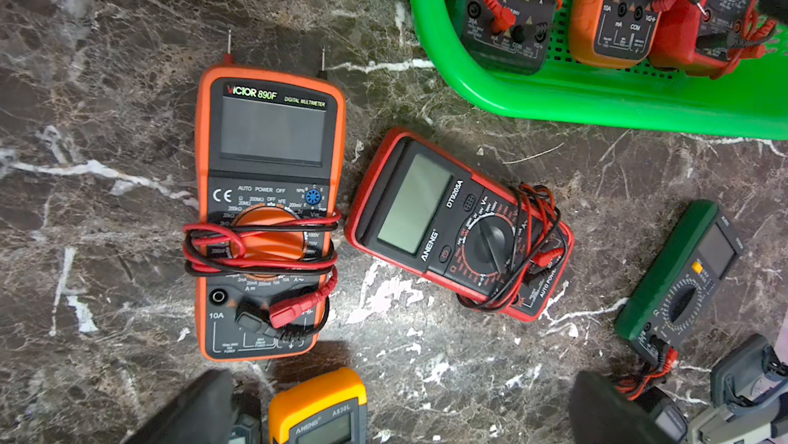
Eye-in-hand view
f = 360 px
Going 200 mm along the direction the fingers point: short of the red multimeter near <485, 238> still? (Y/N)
N
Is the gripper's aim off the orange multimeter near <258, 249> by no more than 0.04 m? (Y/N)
N
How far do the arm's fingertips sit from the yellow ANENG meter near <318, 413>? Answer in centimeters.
approx 19.0 cm
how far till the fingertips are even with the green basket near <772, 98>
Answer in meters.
0.232 m more.
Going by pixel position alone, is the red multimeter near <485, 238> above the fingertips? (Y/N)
Y.
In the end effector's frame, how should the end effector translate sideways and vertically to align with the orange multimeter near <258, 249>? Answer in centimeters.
Go 8.2 cm to the left and 3.5 cm down.
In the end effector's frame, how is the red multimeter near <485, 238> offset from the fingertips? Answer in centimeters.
The hand-frame displacement from the fingertips to the red multimeter near <485, 238> is 6.4 cm to the right, 6.8 cm down and 16.6 cm forward.
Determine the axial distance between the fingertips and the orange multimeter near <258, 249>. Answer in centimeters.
About 10.7 cm along the axis.
